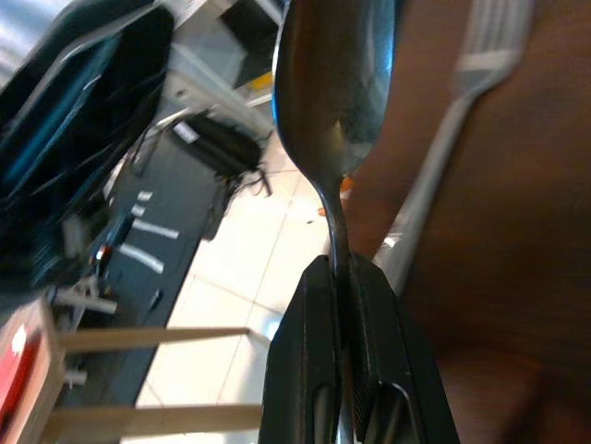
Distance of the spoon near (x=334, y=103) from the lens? 0.110 m
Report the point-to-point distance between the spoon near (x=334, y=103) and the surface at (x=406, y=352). 0.073 m
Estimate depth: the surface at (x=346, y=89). 0.110 m
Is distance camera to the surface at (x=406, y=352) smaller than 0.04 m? no
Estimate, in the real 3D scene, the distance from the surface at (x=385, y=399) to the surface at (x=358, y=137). 0.071 m
